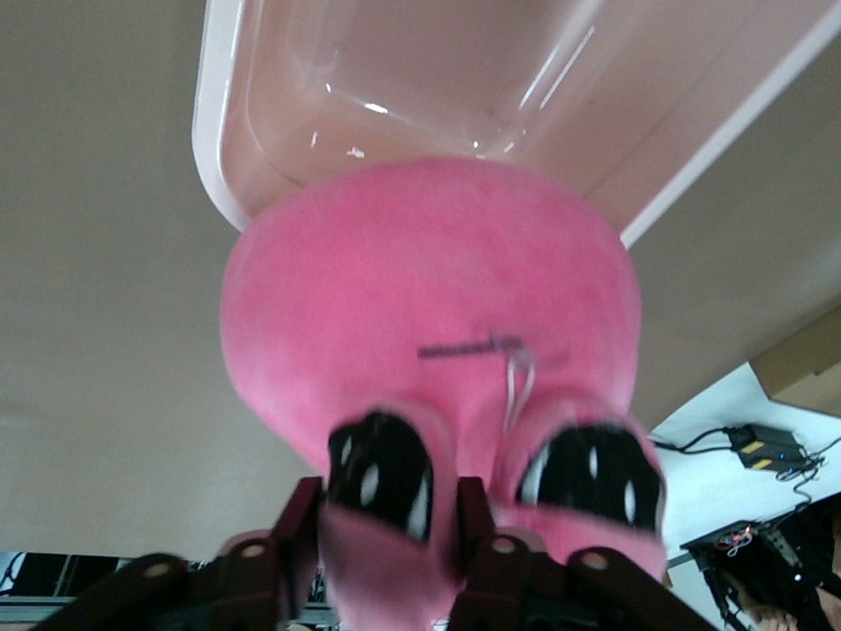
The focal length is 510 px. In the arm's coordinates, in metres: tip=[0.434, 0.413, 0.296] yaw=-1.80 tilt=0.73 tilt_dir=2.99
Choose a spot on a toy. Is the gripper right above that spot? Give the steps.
Toy: at (430, 316)
Where the gripper would land: (374, 103)
Gap right in the picture: about 0.018 m
Gap up in the picture: about 0.028 m, ignoring height (the point only appears below the landing spot because of the viewpoint)
Picture right, in the arm's axes = (cos(yaw), sin(yaw)) = (cos(-1.80), sin(-1.80)) = (-0.227, -0.974)
Picture up, in the arm's axes = (-sin(yaw), cos(yaw)) = (0.974, -0.227)
Move = gap right * picture right + gap up * picture up = 0.018 * (-0.227, -0.974) + 0.028 * (0.974, -0.227) = (0.023, -0.024) m
New position = tip + move = (0.434, 0.413) + (0.023, -0.024) = (0.457, 0.389) m
Length of the move = sqrt(0.023^2 + (-0.024)^2) = 0.033 m
Lined up (within 0.02 m)? 0.033 >= 0.02, so no
